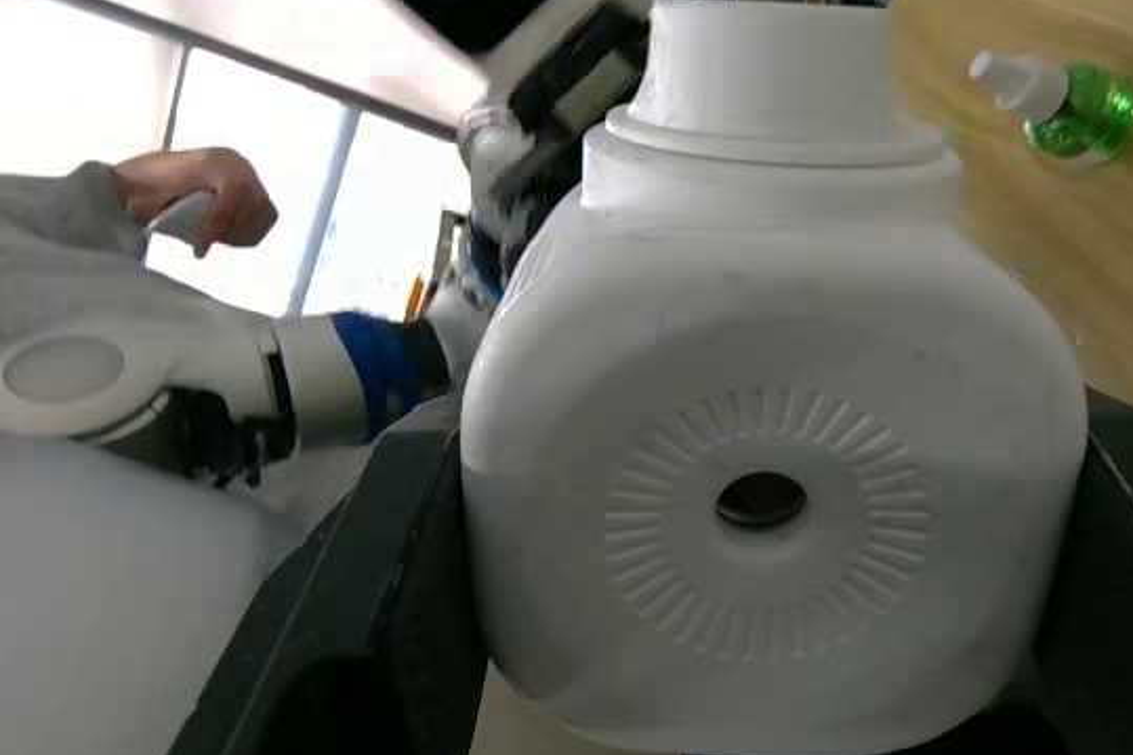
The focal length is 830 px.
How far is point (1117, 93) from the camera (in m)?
0.361
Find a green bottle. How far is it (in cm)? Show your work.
Position in the image: (1077, 110)
Opposite edges: (1037, 147), (1063, 67)
Span in pixels = sqrt((1063 - 1037)^2 + (147 - 67)^2) = 84 px
True span: about 3.7 cm
Distance = focal length * true span / span in pixels = 830 * 3.7 / 84 = 36.6 cm
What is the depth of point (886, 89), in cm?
7.3
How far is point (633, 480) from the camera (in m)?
0.073
